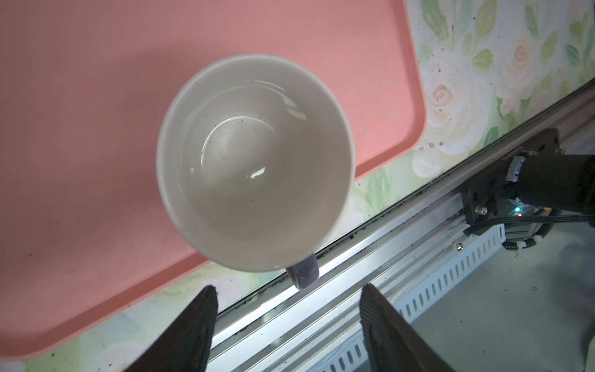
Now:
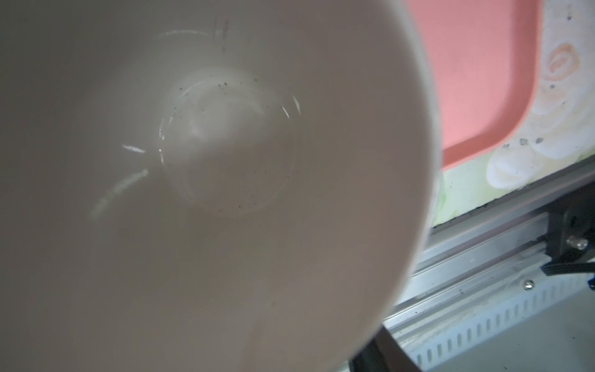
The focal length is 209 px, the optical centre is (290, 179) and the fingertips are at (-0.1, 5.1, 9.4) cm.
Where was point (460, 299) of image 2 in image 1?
[415, 263]
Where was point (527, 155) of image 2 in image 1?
[436, 154]
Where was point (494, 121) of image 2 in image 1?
[409, 133]
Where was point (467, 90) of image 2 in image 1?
[388, 115]
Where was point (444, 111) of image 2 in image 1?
[377, 129]
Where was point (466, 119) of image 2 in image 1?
[392, 133]
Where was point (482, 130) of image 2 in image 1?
[403, 138]
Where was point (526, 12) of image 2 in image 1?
[411, 70]
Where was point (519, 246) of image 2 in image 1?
[447, 219]
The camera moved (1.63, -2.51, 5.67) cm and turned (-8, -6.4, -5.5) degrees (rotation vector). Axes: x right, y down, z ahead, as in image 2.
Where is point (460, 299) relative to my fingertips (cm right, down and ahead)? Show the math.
Match in image 1: (415, 263)
Lens distortion: small
With the camera's turn undone = (415, 263) rotated by (8, 6.4, 5.5) degrees = (434, 248)
Parallax in y = 248 - 299 = -51 px
Pixels from centre = 248 - 179 = 69 px
Depth = (focal length × move down - pixels from centre × move ahead) / parallax = (209 × (-2.51) - 69 × 5.67) / (-51) = (-524.59 - 391.23) / (-51) = -915.82 / (-51) = 18.0 cm
Right of the camera ≈ 14.8 cm
Down from the camera ≈ 9.7 cm
From the fingertips = (right, down, depth) - fingertips = (14.8, 9.7, 18.0) - (-0.1, 5.1, 9.4) = (14.9, 4.6, 8.6) cm
Between the fingers? no
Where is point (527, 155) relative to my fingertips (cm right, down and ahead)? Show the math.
Match in image 1: (436, 154)
Lens distortion: small
With the camera's turn undone = (436, 154) rotated by (8, 6.4, 5.5) degrees = (481, 137)
Parallax in x = 481 - 527 = -46 px
Pixels from centre = 481 - 290 = 191 px
Depth = (focal length × move right - pixels from centre × move ahead) / parallax = (209 × 1.63 - 191 × 5.67) / (-46) = (340.67 - 1082.97) / (-46) = -742.3 / (-46) = 16.1 cm
Right of the camera ≈ 18.3 cm
Down from the camera ≈ -1.7 cm
From the fingertips = (right, down, depth) - fingertips = (18.3, -1.7, 16.1) - (-0.1, 5.1, 9.4) = (18.4, -6.8, 6.7) cm
Between the fingers? no
